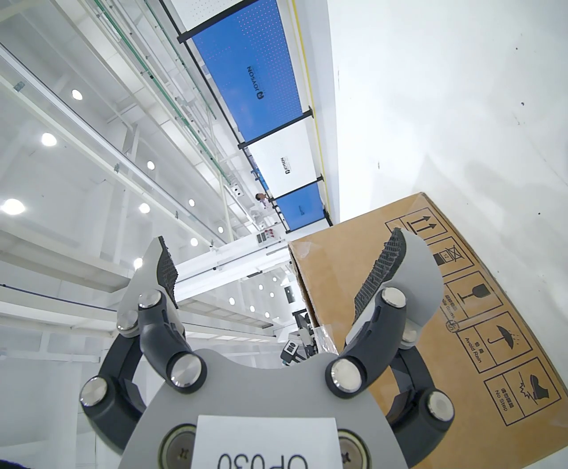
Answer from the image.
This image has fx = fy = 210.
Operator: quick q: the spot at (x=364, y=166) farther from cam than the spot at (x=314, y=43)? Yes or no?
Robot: No.
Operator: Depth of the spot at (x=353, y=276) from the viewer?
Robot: 0.7ft.
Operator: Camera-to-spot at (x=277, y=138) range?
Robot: 10.5ft.
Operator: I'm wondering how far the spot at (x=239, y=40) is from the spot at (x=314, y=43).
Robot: 2.8ft.
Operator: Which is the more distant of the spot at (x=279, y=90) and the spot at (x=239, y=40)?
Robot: The spot at (x=279, y=90).
